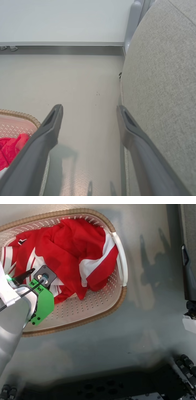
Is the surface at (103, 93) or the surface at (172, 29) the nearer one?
The surface at (172, 29)
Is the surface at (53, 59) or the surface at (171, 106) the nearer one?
The surface at (171, 106)
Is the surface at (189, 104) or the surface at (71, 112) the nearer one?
The surface at (189, 104)
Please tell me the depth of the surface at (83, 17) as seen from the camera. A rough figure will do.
~526 mm
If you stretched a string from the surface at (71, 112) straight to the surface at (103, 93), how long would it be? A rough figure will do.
~142 mm
